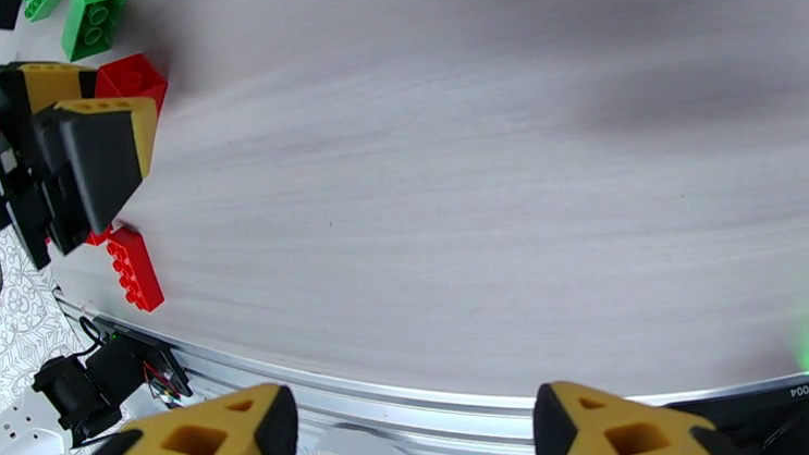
Input: to avoid bumping into the red lego at (x=127, y=248), should the gripper go left or right?
Output: Right.
Input: State whether the green lego at (x=97, y=2) appears to the left or right of the gripper in the photo.
Output: Left.
Input: To be at the red lego at (x=127, y=248), must the green lego at (x=97, y=2) go farther from the camera or closer to it?
Output: Farther.
